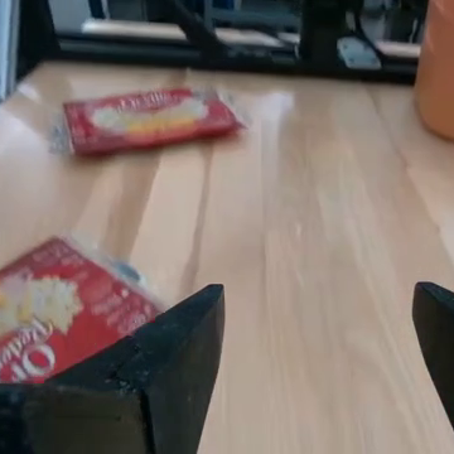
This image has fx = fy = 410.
Raising the minimum range of a depth filter until one of the red packet at 159,117 or the snack wrapper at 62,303 is dropped, which goes first?
(A) the snack wrapper
(B) the red packet
Answer:
A
Towing the red packet at 159,117 and the snack wrapper away from the lens together, is the red packet at 159,117 the trailing one?
(A) no
(B) yes
Answer:
A
If this photo were rotated 180 degrees, which side would the snack wrapper be on, right or left?
(A) right
(B) left
Answer:
A
If the snack wrapper must end up exactly halfway across the photo, which way does it travel, right or left?
(A) left
(B) right
Answer:
B
